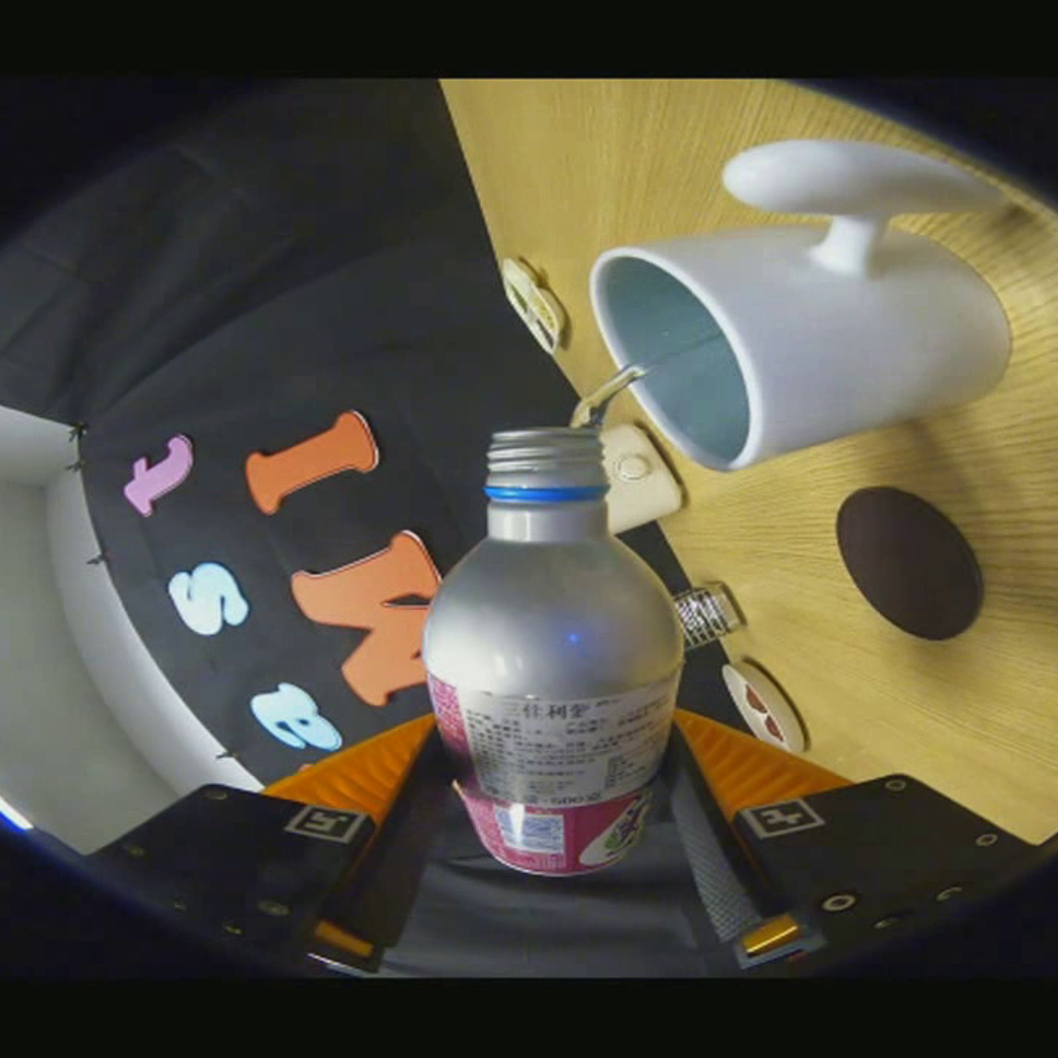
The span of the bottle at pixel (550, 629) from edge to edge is 6.0 centimetres.
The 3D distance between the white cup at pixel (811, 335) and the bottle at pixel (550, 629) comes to 8.4 centimetres.
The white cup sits 7.1 centimetres from the camera.
